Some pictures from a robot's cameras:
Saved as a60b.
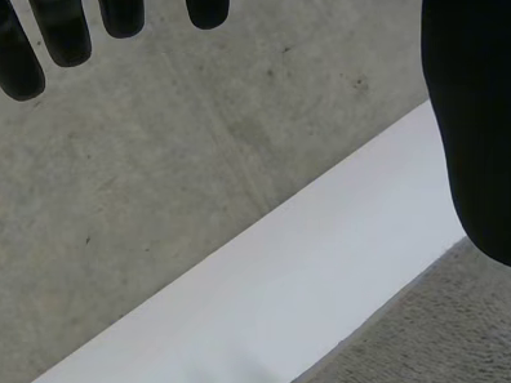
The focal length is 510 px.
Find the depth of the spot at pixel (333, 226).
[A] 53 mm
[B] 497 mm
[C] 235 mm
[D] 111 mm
[B] 497 mm
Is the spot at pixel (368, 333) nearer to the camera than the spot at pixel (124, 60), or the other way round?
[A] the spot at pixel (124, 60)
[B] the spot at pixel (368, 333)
[B] the spot at pixel (368, 333)
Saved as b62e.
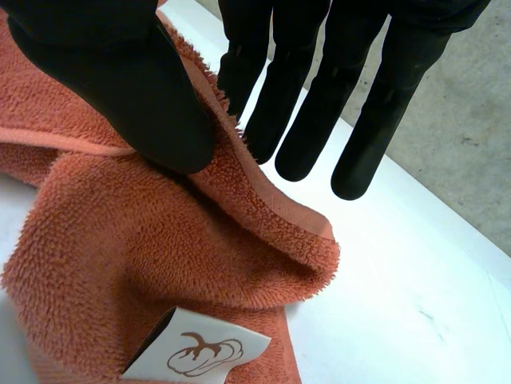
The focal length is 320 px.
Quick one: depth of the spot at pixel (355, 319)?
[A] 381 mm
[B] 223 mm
[B] 223 mm
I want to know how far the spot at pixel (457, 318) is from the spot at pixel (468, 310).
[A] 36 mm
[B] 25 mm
[A] 36 mm
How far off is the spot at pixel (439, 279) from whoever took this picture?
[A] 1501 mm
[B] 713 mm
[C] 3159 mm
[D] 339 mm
[D] 339 mm
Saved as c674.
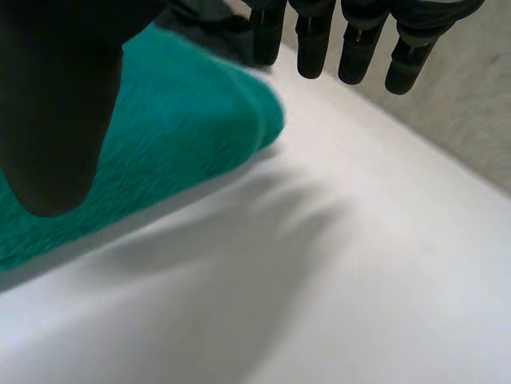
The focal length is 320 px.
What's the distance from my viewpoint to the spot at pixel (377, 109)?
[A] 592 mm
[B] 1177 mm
[A] 592 mm
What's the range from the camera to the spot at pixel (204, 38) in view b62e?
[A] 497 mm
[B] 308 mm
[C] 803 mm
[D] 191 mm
[A] 497 mm
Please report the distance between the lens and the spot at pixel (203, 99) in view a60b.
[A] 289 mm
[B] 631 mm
[B] 631 mm
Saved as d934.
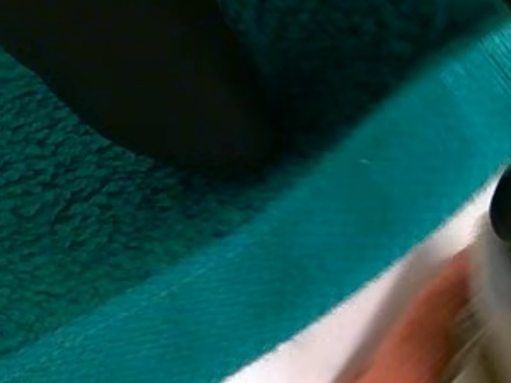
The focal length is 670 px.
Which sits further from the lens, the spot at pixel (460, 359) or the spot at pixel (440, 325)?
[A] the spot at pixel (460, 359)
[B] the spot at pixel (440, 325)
[B] the spot at pixel (440, 325)
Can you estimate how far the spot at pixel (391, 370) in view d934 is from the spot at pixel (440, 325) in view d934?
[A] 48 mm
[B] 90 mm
[A] 48 mm
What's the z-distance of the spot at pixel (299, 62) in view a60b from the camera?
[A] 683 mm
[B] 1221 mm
[A] 683 mm
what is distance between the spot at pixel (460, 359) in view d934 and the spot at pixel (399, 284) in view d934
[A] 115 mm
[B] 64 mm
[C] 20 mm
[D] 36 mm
[A] 115 mm
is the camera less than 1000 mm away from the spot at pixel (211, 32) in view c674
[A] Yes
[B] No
[A] Yes
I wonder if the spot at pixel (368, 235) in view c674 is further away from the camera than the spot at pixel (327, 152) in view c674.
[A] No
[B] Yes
[A] No
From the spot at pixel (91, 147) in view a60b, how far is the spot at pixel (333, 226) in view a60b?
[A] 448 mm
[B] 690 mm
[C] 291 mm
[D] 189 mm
[C] 291 mm
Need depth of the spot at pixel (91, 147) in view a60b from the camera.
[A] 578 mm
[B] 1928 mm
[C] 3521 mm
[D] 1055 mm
[A] 578 mm
